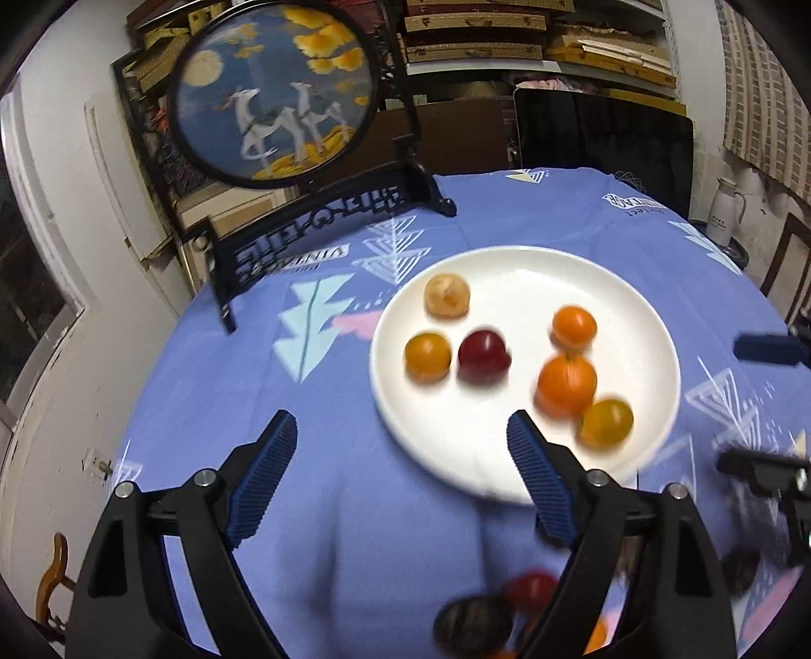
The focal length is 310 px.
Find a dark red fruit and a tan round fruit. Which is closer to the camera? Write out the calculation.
Dark red fruit: at (485, 360), depth: about 21.1 cm
Tan round fruit: at (446, 291), depth: about 26.8 cm
Depths: 21.1 < 26.8
Closer to the camera: dark red fruit
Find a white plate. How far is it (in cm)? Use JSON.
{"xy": [451, 426], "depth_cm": 21.0}
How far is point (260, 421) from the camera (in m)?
0.251
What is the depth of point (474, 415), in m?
0.215
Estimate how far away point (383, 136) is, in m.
0.992
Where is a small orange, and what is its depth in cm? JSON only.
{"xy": [573, 323], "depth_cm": 22.0}
